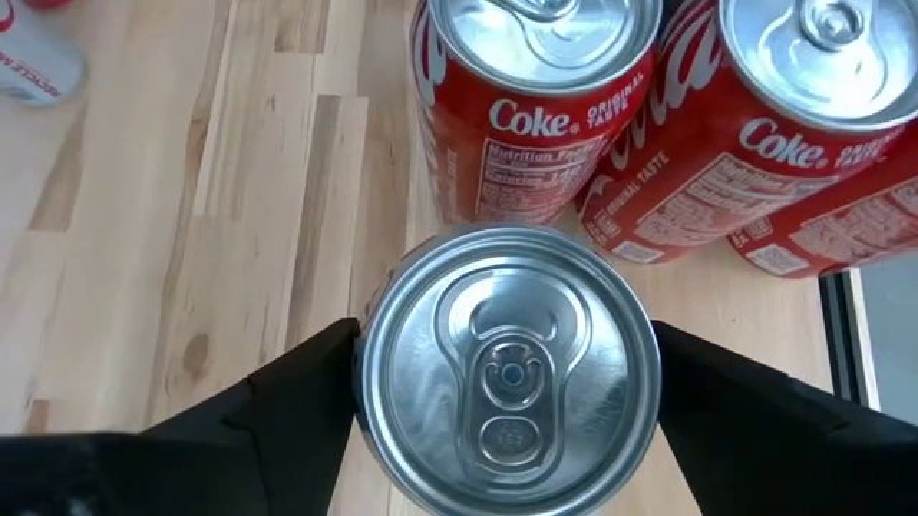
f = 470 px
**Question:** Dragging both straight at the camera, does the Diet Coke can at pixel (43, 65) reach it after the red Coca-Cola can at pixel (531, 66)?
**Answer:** yes

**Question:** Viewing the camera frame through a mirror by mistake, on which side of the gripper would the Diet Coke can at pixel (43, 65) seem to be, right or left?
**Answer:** right

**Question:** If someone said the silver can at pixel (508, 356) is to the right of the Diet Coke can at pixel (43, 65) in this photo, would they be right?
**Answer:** yes

